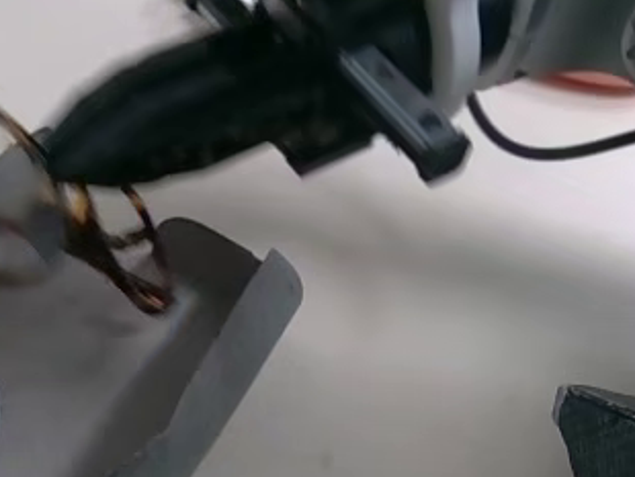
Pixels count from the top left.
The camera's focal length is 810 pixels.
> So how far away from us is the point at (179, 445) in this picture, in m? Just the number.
0.197
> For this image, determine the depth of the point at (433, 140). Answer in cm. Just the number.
20.6
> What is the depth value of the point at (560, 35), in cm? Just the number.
26.6
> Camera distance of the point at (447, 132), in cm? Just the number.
20.8
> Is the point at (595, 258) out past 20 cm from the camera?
yes
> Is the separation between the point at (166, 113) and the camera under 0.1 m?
no
